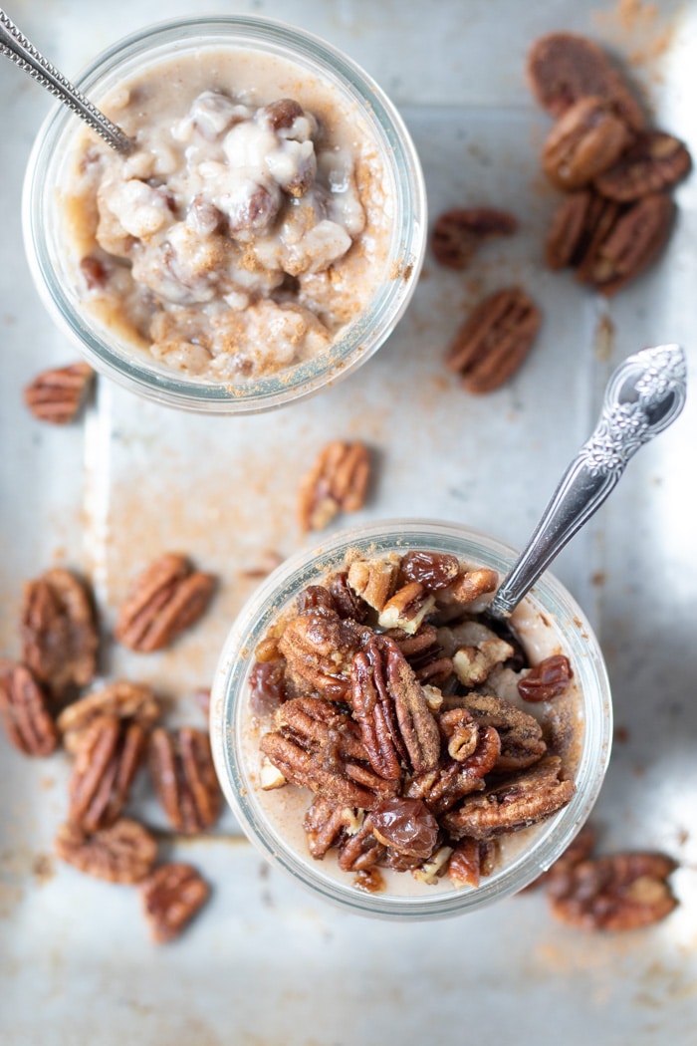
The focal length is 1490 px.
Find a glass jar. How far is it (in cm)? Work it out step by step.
Location: (282, 809)
Opposite edges: (213, 743), (608, 705)
Size in the image = √((608 - 213)² + (743 - 705)²) = 397 px
Actual size ≈ 9.2 cm
Depth = focal length × actual size / size in the image = 1490 × 9.2 / 397 = 34.5 cm
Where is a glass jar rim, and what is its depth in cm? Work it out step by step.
Location: (354, 332)
Opposite edges: (101, 370), (370, 78)
Size in the image = √((370 - 101)² + (370 - 78)²) = 397 px
Actual size ≈ 9.3 cm
Depth = focal length × actual size / size in the image = 1490 × 9.3 / 397 = 34.9 cm
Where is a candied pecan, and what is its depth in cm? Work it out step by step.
Location: (392, 711)
Opposite edges: (370, 641), (415, 772)
Size in the image = √((415 - 370)² + (772 - 641)²) = 139 px
Actual size ≈ 3.0 cm
Depth = focal length × actual size / size in the image = 1490 × 3.0 / 139 = 32.2 cm
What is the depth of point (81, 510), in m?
0.409
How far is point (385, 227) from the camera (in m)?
0.346
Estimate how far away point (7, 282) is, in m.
0.405
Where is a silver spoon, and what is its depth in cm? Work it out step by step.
Location: (599, 462)
Opposite edges: (491, 622), (677, 346)
Size in the image = √((677 - 491)² + (622 - 346)²) = 333 px
Actual size ≈ 6.8 cm
Depth = focal length × actual size / size in the image = 1490 × 6.8 / 333 = 30.4 cm
